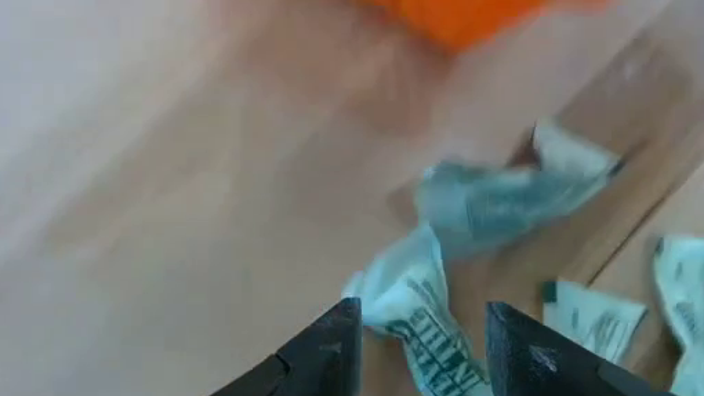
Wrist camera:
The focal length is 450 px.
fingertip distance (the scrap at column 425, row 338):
0.4 cm.
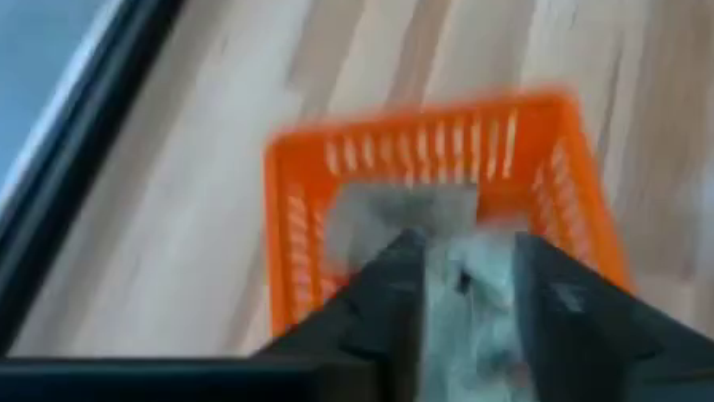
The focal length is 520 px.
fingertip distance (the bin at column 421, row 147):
9.4 cm.
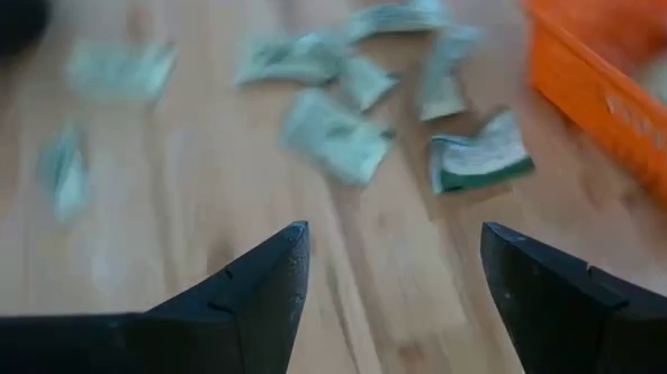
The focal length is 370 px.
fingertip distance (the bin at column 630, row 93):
10.2 cm.
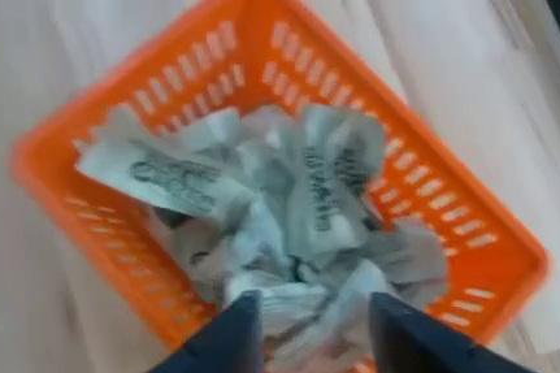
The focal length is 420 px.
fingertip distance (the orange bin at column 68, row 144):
10.2 cm.
